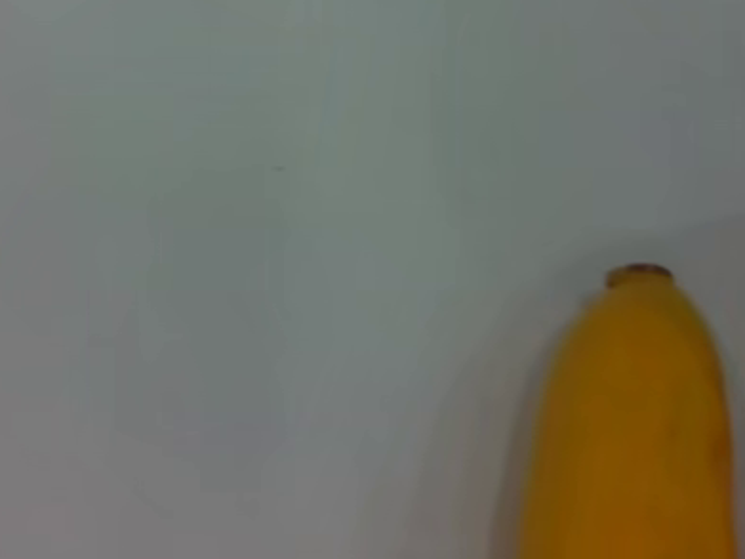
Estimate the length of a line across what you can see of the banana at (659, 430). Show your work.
True size ≈ 4.2 cm
Opposite edges: (536, 430), (728, 430)
Size in pixels = 728 - 536 = 192 px
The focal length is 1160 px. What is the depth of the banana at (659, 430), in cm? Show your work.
Depth = focal length × true size / size in pixels = 1160 × 4.2 / 192 = 25.4 cm
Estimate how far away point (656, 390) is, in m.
0.258
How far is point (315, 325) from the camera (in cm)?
30.0
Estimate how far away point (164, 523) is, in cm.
26.6
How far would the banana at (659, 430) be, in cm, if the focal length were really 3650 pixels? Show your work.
Depth = focal length × true size / size in pixels = 3650 × 4.2 / 192 = 79.8 cm
